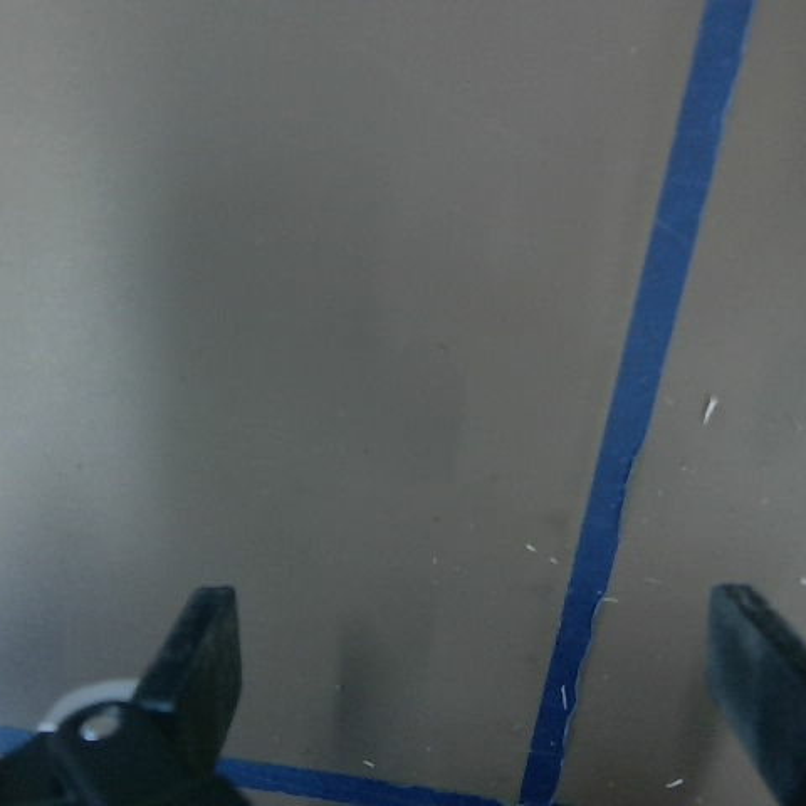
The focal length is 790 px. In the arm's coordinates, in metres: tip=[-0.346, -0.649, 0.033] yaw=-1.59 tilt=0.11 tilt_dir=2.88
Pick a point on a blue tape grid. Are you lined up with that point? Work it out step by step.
Blue tape grid: at (717, 54)
Where the gripper would land: (469, 513)
Error right in the picture ≈ 0.051 m
Error up in the picture ≈ 0.103 m
Picture right, in the arm's axes = (cos(yaw), sin(yaw)) = (cos(-1.59), sin(-1.59)) = (-0.019, -1.000)
Picture up, in the arm's axes = (-sin(yaw), cos(yaw)) = (1.000, -0.019)
Move = error right · picture right + error up · picture up = 0.051 · (-0.019, -1.000) + 0.103 · (1.000, -0.019) = (0.102, -0.053) m
Goal = tip + move = (-0.346, -0.649) + (0.102, -0.053) = (-0.244, -0.702) m
Distance to move = √(0.102² + (-0.053)²) = 0.115 m
Lined up (within 0.02 m)? 0.115 ≥ 0.02, so no
